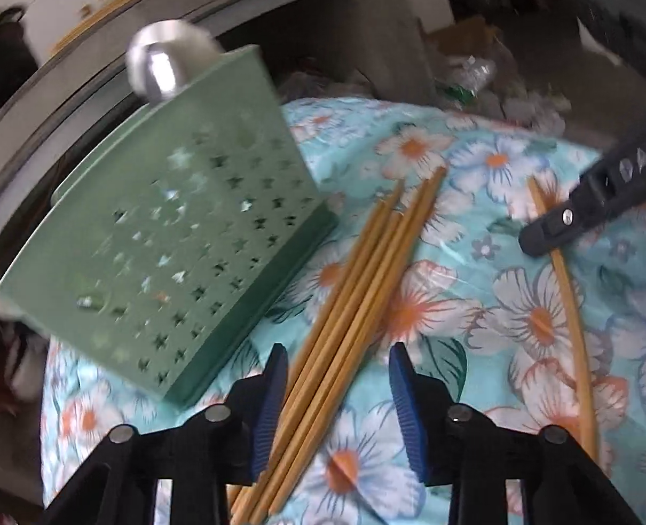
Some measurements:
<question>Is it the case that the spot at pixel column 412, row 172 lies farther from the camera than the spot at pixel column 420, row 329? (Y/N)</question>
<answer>Y</answer>
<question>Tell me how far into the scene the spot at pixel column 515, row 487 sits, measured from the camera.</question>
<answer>8.8 centimetres</answer>
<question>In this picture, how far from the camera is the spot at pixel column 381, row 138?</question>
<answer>27.5 centimetres</answer>
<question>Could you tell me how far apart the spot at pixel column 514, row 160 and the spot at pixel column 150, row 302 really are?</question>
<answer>25.2 centimetres</answer>
